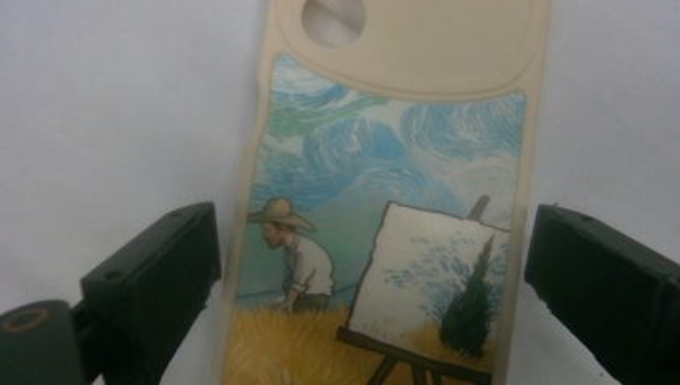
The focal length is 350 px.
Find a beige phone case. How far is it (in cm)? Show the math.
Location: (374, 262)
Opposite edges: (244, 176), (524, 208)
Apparent size = √((524 − 244)² + (208 − 176)²) = 282 px
Physical size ≈ 7.3 cm
Depth = focal length × physical size ÷ apparent size = 350 × 7.3 ÷ 282 = 9.1 cm
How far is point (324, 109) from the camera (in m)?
0.087
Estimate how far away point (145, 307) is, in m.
0.061
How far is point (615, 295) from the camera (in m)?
0.065
